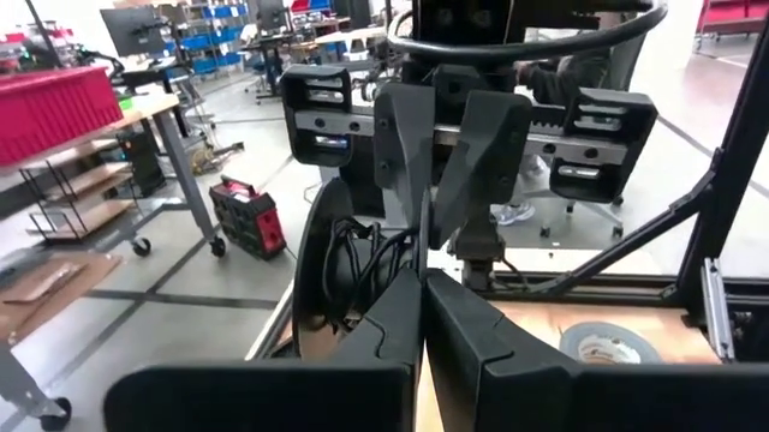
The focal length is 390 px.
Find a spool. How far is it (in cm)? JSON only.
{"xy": [596, 342], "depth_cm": 58.7}
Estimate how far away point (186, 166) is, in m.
2.09
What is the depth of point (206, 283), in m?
2.18
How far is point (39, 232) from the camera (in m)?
1.93
